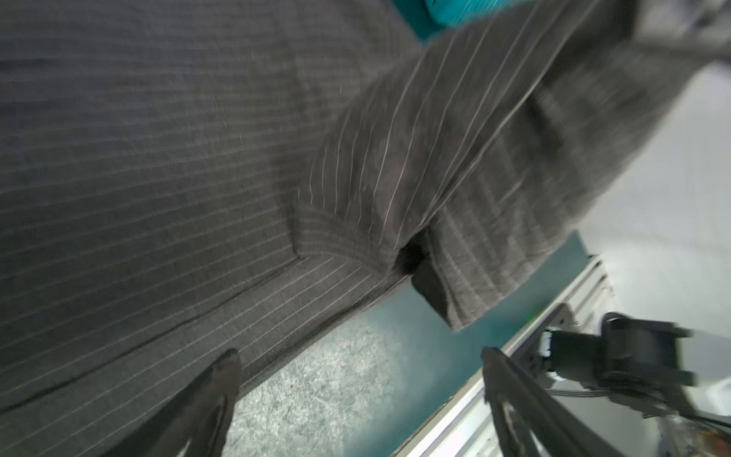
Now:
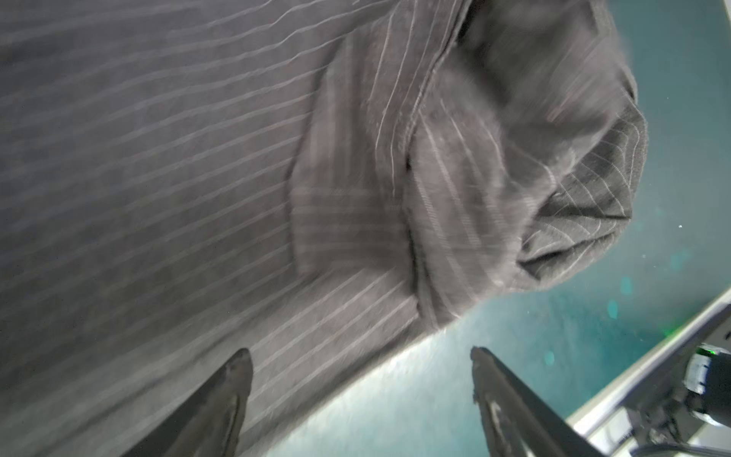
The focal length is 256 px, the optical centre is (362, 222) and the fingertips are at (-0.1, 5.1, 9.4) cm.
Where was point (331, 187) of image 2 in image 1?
[324, 209]
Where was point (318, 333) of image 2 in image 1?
[307, 294]
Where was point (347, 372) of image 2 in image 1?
[328, 322]
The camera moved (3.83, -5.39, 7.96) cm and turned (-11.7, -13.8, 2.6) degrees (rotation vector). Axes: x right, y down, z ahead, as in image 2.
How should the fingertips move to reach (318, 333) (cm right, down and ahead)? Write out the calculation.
In image 1: (307, 294)
Lens distortion: small
Corrected for the turn = (307, 294) rotated by (11.7, 13.8, -2.6) degrees = (372, 240)
Shift in y = 240 - 333 = -93 px
Pixels from centre = 240 - 222 = 18 px
Depth = (focal length * move down - pixels from centre * move ahead) / shift = (256 * (-5.39) - 18 * 7.96) / (-93) = (-1379.84 - 143.28) / (-93) = -1523.12 / (-93) = 16.4 cm
Right of the camera: about -2.8 cm
Down from the camera: about 6.6 cm
Offset = (right, down, depth) - fingertips = (-2.8, 6.6, 16.4) - (-0.1, 5.1, 9.4) = (-2.7, 1.5, 7.0) cm
If I closed now, would that point be between the fingertips? no
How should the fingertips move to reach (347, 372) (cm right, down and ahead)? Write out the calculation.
In image 1: (328, 322)
Lens distortion: small
Corrected for the turn = (328, 322) rotated by (11.7, 13.8, -2.6) degrees = (393, 265)
Shift in y = 265 - 372 = -107 px
Pixels from centre = 265 - 222 = 43 px
Depth = (focal length * move down - pixels from centre * move ahead) / shift = (256 * (-5.39) - 43 * 7.96) / (-107) = (-1379.84 - 342.28) / (-107) = -1722.12 / (-107) = 16.1 cm
Right of the camera: about -0.9 cm
Down from the camera: about 8.8 cm
Offset = (right, down, depth) - fingertips = (-0.9, 8.8, 16.1) - (-0.1, 5.1, 9.4) = (-0.8, 3.7, 6.7) cm
If I closed now, would that point be between the fingertips? no
